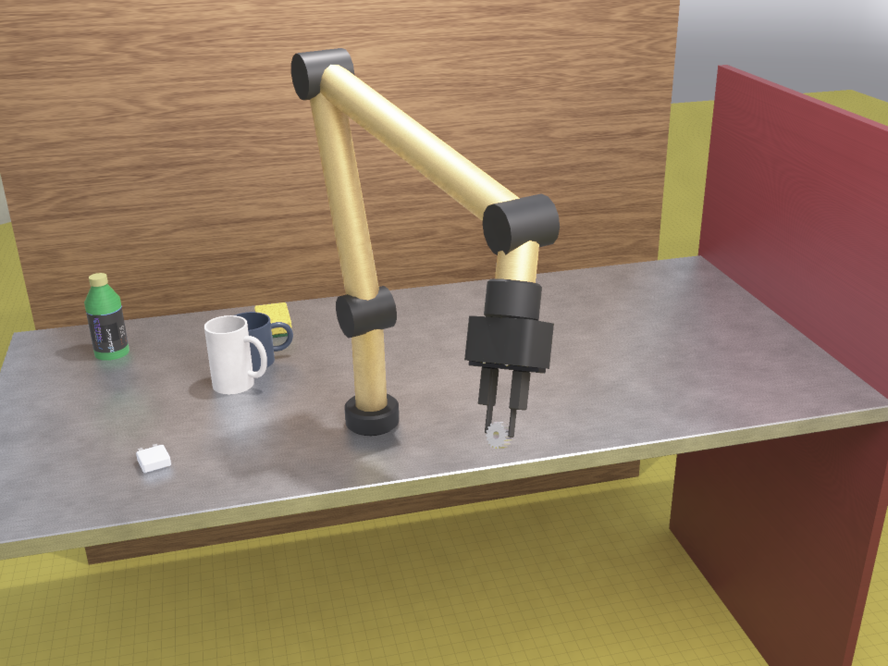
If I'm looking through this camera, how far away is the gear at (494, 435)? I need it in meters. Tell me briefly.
About 1.18 meters.
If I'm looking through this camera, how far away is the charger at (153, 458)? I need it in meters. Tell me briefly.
About 1.42 meters.
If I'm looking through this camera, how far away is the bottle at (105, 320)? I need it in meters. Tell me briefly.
About 1.71 meters.
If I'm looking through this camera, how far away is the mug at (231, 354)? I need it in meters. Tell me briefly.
About 1.59 meters.
